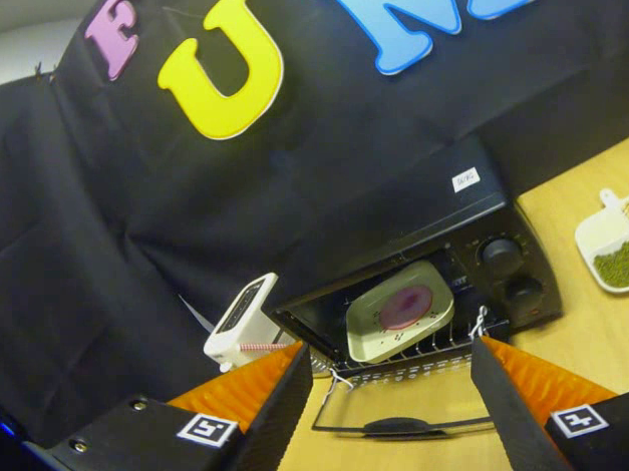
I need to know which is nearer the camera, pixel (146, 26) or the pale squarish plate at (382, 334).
The pale squarish plate at (382, 334)

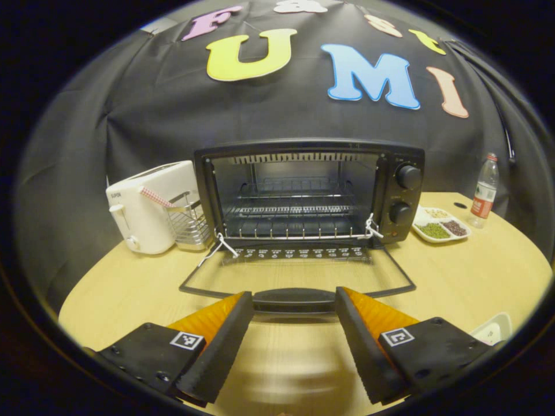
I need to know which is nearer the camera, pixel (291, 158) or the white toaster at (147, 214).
Pixel (291, 158)

